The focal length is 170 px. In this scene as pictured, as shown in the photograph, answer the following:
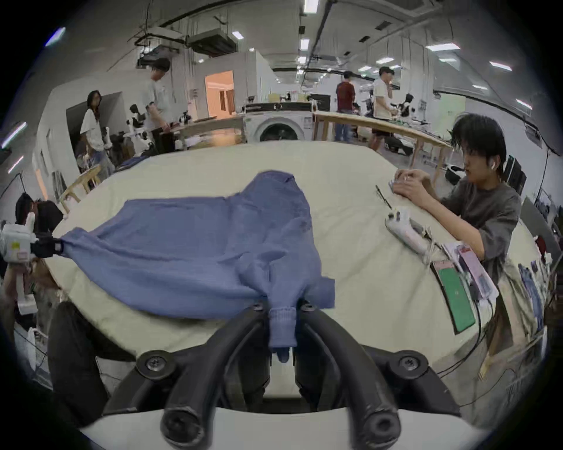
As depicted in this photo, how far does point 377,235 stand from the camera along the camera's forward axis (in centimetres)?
32.2

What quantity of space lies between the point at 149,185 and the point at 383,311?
0.863 m

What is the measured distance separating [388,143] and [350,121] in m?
2.922

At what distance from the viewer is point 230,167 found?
64.2 cm

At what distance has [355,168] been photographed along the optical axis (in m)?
0.634

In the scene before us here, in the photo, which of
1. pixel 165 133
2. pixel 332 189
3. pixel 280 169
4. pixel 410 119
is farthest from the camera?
pixel 410 119

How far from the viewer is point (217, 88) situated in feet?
14.969

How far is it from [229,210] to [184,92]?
6503 mm

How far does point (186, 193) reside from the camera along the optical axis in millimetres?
478

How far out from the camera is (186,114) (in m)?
2.903

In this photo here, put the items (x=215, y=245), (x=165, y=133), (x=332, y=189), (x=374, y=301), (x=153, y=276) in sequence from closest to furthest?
(x=153, y=276) → (x=374, y=301) → (x=215, y=245) → (x=332, y=189) → (x=165, y=133)

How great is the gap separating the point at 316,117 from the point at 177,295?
1540 millimetres

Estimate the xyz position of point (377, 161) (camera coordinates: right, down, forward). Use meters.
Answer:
(0.500, -0.333, 0.739)

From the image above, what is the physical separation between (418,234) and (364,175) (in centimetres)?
36.2

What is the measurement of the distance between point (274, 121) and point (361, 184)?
1.124 metres

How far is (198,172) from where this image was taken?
2.023 ft

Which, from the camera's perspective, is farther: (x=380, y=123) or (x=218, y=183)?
(x=380, y=123)

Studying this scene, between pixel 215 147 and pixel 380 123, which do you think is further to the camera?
pixel 380 123

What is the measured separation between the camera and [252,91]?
457.8 centimetres

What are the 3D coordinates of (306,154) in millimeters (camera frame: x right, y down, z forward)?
(125, -351, 769)

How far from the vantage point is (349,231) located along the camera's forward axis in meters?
0.334

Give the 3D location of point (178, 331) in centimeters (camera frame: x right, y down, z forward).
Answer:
(-14.6, 15.1, 17.5)

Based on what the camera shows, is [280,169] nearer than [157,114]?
Yes
